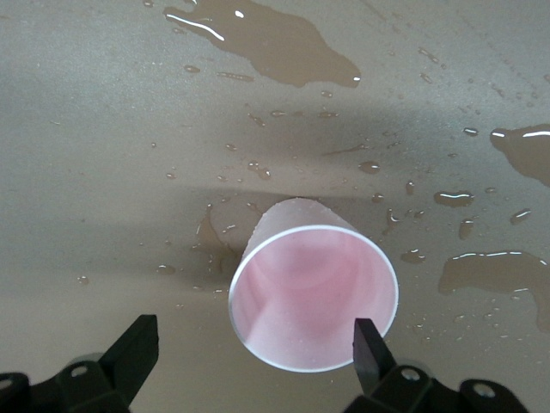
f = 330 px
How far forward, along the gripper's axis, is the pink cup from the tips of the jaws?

The pink cup: 2.7 inches.

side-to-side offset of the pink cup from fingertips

Roughly 1.3 inches to the right.

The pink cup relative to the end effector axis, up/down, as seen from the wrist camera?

It's 0.4 inches up.

